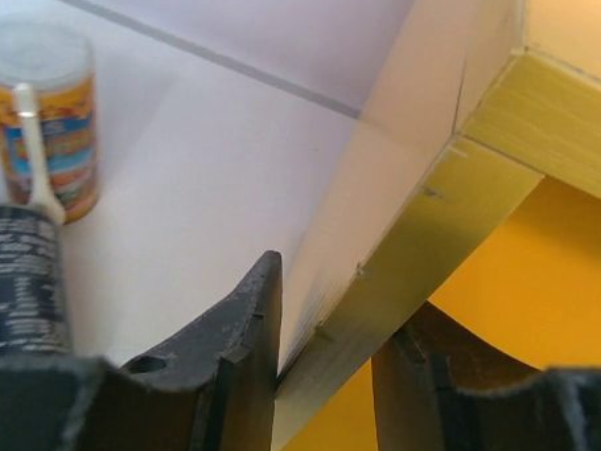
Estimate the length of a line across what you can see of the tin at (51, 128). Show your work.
True span ~ 14.9 cm
Edges: (20, 16), (77, 217)
Span in the image = sqrt((77 - 20)**2 + (217 - 16)**2) = 209 px
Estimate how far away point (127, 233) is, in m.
0.41
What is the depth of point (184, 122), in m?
0.50
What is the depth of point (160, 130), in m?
0.49
